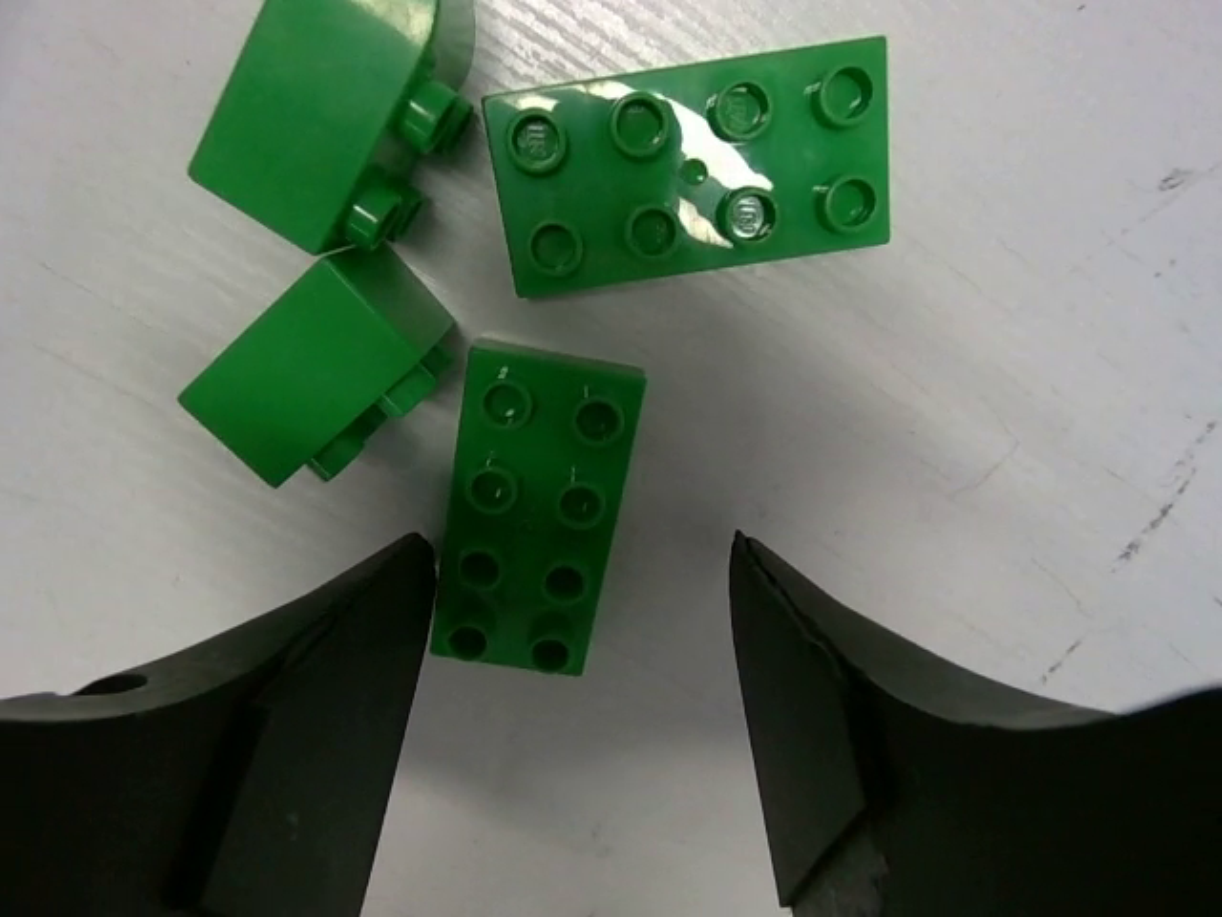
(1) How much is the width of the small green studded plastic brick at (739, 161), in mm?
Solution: Roughly 30 millimetres
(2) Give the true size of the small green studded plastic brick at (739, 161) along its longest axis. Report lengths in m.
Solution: Roughly 0.062 metres
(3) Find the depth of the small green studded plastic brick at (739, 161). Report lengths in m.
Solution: Roughly 0.118 metres
